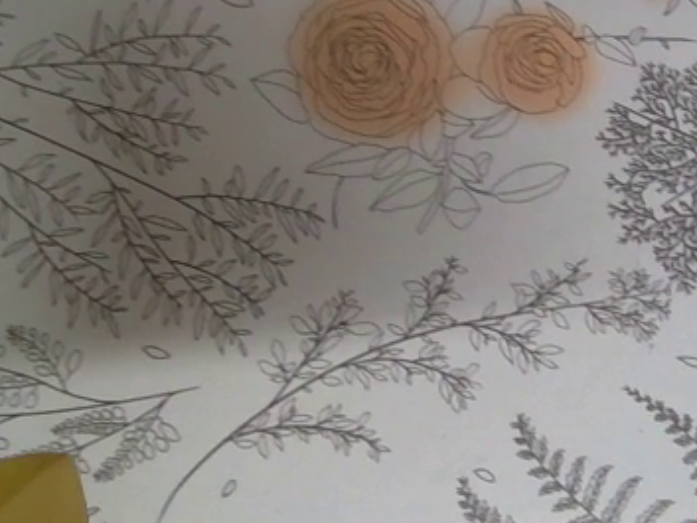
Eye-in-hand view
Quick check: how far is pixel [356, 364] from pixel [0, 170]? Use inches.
3.6
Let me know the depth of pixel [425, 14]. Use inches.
7.3
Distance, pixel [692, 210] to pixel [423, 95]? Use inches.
3.0
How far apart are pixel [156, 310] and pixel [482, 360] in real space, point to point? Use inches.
3.0
